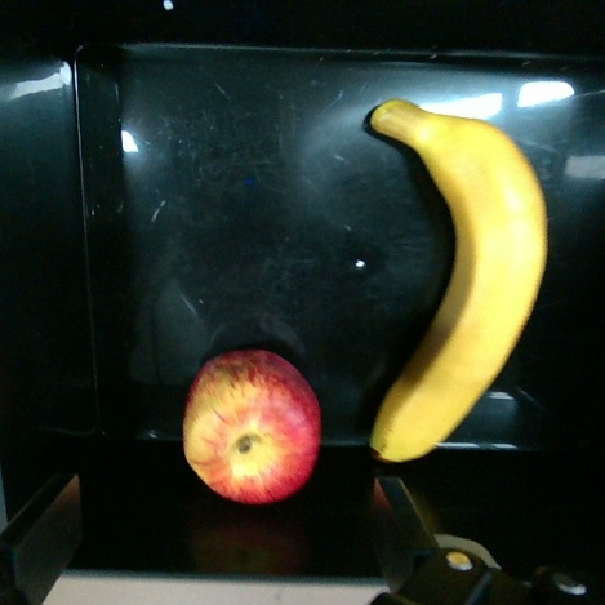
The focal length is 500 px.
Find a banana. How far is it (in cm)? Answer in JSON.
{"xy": [481, 173], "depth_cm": 22.6}
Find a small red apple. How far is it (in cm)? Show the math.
Pixel: (252, 409)
Edges: (252, 350), (252, 503)
Size in pixels = 503 - 350 = 153 px
True size ~ 7.6 cm
Depth = focal length * true size / size in pixels = 500 * 7.6 / 153 = 24.8 cm
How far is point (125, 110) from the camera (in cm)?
25.6
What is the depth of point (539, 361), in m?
0.29
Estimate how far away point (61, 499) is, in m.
0.14
